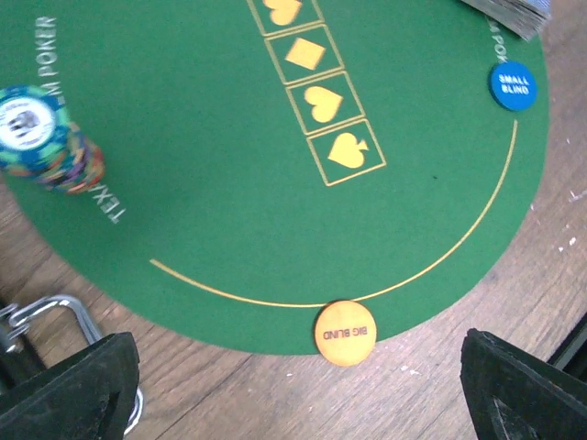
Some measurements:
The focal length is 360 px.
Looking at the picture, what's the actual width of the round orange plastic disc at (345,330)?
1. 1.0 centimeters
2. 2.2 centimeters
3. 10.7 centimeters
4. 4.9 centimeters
4
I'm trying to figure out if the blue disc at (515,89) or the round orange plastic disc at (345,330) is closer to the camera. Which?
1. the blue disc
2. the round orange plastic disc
2
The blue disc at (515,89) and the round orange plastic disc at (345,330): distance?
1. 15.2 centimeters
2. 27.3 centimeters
2
